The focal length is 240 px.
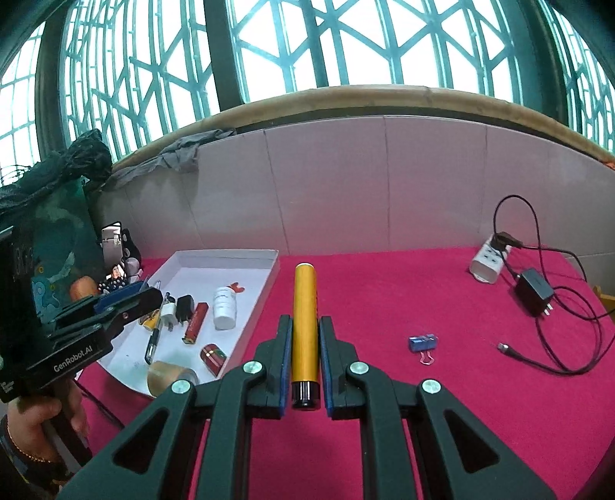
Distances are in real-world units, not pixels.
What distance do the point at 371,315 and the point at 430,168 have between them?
24.3cm

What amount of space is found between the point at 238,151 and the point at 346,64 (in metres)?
0.33

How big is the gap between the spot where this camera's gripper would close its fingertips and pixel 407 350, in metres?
0.17

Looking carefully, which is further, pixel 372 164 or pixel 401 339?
pixel 372 164

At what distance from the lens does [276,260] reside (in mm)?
376

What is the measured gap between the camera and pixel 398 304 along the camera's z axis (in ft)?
0.97

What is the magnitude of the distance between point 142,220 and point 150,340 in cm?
31.4

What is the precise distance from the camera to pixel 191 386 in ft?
0.20

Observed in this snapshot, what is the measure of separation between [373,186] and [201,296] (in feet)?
1.10

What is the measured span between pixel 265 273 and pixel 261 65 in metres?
0.48

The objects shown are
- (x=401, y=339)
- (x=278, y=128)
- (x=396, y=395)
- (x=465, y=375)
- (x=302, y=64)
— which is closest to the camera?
(x=396, y=395)

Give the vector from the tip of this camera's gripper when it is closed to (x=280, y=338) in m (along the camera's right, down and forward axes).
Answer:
(-0.011, -0.004, -0.035)

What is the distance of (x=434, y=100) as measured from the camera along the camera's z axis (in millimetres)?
289

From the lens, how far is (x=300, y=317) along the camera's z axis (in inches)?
4.48

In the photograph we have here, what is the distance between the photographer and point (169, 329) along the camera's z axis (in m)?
0.31

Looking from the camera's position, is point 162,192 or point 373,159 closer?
point 373,159

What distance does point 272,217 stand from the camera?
0.41 m

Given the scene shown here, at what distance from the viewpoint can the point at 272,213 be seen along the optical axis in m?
0.40

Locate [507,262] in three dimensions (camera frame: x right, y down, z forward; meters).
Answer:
(0.351, 0.005, 0.299)

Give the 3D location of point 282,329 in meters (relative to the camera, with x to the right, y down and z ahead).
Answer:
(-0.010, 0.031, 0.101)

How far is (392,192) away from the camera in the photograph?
348 mm

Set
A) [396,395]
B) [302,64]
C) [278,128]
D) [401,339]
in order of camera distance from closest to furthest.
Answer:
[396,395] < [401,339] < [278,128] < [302,64]

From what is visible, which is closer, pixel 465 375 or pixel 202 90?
pixel 465 375

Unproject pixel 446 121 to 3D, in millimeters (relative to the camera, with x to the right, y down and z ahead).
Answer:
(215, -212, 268)

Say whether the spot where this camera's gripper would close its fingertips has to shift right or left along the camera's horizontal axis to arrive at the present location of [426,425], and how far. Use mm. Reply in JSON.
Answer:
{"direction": "right", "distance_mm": 33}

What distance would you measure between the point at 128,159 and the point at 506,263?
766 millimetres

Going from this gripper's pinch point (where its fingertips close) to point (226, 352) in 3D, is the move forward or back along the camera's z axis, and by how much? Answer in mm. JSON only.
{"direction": "forward", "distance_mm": 144}
